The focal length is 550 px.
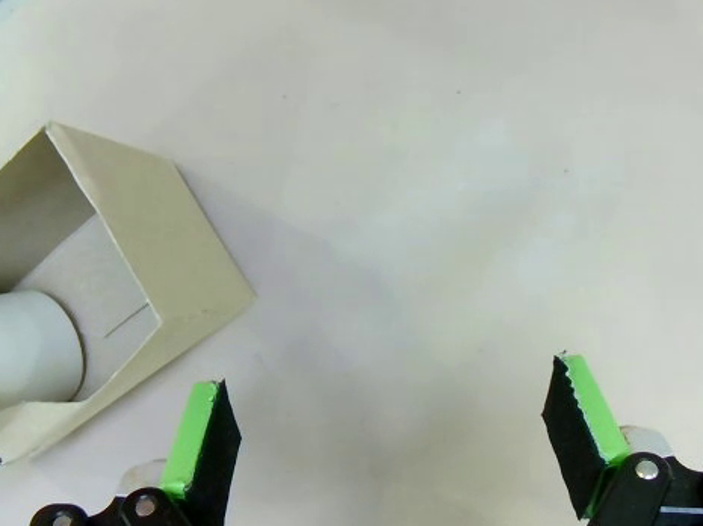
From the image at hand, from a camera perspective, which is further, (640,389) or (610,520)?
(640,389)

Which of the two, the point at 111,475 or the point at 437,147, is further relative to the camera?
the point at 111,475

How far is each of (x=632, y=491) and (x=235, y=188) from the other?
21.1cm

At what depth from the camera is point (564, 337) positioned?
225 millimetres

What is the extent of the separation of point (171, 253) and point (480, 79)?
15.3cm

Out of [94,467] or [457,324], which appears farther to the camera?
[94,467]

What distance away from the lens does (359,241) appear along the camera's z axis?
0.24 meters

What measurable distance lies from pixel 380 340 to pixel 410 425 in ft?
0.13

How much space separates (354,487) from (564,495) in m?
0.10

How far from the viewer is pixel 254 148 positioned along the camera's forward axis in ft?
0.82

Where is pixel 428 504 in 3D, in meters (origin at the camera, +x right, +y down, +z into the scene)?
(0.035, 0.110, 0.232)

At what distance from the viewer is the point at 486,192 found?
23.2 cm

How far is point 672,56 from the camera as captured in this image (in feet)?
0.72

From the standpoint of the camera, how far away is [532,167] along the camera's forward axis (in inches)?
9.03

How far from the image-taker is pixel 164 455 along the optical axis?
0.25m

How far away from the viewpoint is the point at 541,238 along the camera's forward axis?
0.748 ft

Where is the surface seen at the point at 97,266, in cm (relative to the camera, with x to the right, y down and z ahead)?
(-13.0, 0.3, 26.1)

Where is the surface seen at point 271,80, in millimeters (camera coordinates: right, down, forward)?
(-38, -87, 250)

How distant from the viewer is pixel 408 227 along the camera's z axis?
0.779 feet

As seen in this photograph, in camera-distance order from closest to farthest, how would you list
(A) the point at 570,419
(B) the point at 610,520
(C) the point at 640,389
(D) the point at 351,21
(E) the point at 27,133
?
(B) the point at 610,520 < (A) the point at 570,419 < (C) the point at 640,389 < (D) the point at 351,21 < (E) the point at 27,133

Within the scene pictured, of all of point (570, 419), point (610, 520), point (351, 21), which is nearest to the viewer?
point (610, 520)

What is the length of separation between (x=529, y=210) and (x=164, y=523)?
7.61 inches

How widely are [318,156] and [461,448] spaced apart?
14.6 centimetres
